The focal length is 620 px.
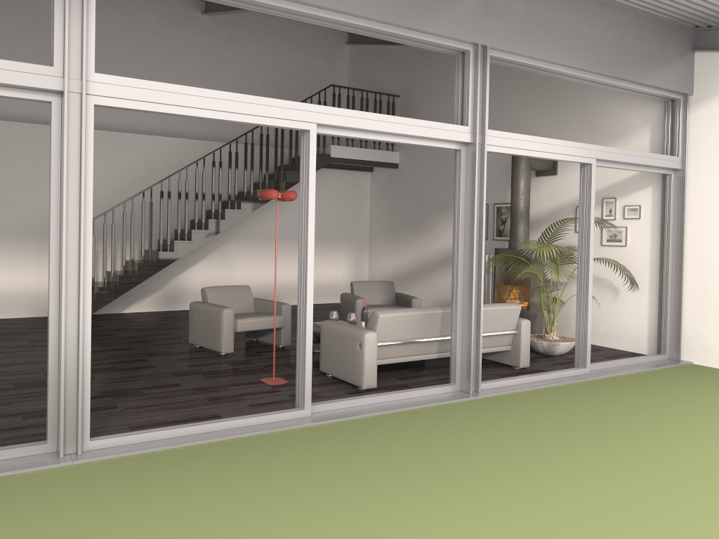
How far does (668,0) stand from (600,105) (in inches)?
87.2

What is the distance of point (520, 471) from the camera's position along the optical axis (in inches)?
147

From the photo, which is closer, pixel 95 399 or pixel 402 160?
pixel 95 399

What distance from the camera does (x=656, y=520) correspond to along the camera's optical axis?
311cm

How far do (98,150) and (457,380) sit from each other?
291 inches

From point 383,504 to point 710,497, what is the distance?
1.80 m

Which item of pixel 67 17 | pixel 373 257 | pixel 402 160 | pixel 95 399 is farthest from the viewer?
pixel 373 257

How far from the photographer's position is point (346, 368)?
5717 mm

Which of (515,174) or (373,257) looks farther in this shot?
(373,257)

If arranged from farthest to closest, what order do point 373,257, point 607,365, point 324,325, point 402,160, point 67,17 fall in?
point 373,257 → point 402,160 → point 607,365 → point 324,325 → point 67,17

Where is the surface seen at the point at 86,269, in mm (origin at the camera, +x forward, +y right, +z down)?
(3826, -1677, 150)

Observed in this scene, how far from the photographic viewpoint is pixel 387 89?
1238cm

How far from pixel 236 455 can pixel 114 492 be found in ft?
2.58

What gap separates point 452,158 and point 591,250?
468 cm

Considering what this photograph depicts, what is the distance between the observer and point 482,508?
321 centimetres

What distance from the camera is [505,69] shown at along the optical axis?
31.6ft

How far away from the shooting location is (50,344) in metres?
3.80

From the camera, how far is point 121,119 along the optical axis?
11.2 meters

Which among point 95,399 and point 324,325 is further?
point 324,325

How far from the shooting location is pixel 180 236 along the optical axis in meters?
10.5

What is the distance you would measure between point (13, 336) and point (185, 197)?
3.20 metres

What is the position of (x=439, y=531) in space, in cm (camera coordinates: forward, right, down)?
(295, 38, 136)

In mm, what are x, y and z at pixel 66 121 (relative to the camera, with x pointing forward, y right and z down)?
(3696, -1741, -739)
